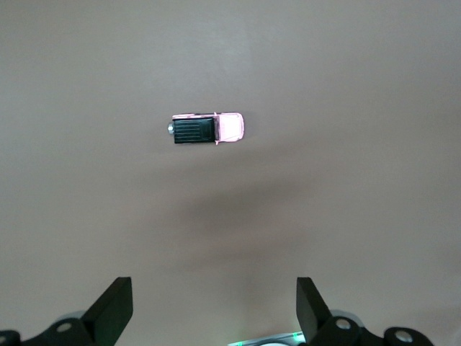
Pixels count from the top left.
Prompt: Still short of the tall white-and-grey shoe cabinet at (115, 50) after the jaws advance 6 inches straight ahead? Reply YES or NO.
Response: I'd need a view that shows the tall white-and-grey shoe cabinet, and this one doesn't.

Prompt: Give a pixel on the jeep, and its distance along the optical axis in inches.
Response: (209, 129), 19 inches

